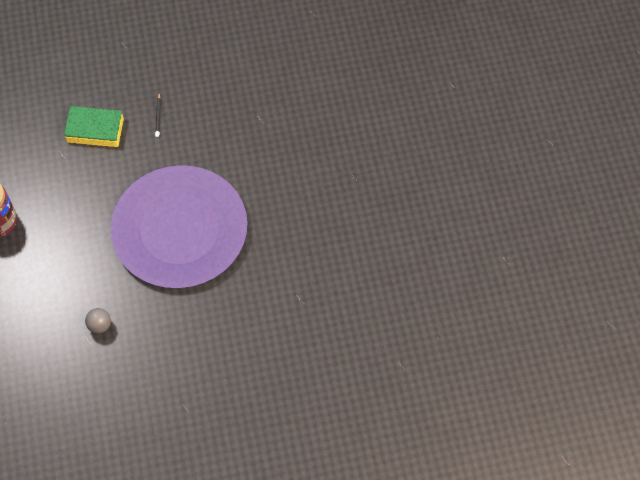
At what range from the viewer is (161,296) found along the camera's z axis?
2.13m

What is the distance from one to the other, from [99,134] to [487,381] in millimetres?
815

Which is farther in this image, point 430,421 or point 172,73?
point 172,73

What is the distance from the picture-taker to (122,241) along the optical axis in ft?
7.08

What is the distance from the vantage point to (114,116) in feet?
7.38

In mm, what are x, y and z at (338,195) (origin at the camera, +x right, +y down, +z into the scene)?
(33, -79, 2212)

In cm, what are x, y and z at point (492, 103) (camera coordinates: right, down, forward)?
(31.9, -25.2, 229.7)

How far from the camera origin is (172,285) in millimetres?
2118

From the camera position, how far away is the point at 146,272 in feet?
6.99

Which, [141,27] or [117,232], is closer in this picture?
[117,232]

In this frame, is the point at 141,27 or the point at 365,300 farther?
the point at 141,27

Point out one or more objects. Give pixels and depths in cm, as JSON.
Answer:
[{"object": "sponge", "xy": [94, 126], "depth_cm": 223.9}]

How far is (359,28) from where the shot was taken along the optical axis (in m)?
2.37

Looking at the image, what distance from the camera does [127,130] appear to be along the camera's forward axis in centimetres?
226.8

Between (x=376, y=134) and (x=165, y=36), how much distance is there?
450mm

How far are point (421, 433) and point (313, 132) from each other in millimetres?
594

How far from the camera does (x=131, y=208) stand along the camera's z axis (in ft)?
7.17

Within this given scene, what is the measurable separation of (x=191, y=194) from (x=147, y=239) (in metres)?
0.12
